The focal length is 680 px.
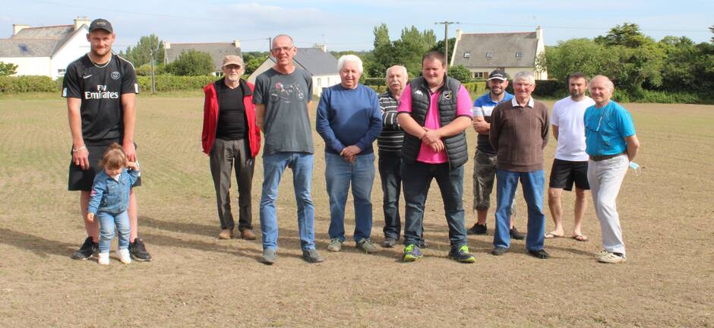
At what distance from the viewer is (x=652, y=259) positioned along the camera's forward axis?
675 cm

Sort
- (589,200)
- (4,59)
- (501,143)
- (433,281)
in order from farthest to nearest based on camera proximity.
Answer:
(4,59) → (589,200) → (501,143) → (433,281)

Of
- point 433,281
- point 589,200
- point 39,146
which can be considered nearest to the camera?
point 433,281

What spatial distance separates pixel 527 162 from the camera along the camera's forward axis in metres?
6.86

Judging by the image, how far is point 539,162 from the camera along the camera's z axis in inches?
272

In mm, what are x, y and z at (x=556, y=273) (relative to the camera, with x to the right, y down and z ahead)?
(1803, 992, 6141)

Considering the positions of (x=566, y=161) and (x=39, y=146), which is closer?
(x=566, y=161)

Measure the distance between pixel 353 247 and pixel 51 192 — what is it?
6.11 metres

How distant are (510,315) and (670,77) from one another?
54.1 m

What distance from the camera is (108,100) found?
6.21 meters

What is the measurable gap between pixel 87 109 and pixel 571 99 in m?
5.16

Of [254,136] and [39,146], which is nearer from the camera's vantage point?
[254,136]

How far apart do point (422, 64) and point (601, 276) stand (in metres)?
2.54

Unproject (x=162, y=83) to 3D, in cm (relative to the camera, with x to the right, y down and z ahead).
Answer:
(-1924, -799, 6706)

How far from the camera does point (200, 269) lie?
6137 millimetres

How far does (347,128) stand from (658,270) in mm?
3226

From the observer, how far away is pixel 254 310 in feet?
16.2

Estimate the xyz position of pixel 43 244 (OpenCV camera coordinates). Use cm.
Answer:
(-325, 83, 704)

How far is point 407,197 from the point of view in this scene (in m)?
6.75

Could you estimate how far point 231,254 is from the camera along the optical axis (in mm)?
6852

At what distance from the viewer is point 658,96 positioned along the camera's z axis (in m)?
52.2

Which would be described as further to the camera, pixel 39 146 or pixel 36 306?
pixel 39 146

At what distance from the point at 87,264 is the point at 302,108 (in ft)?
8.02
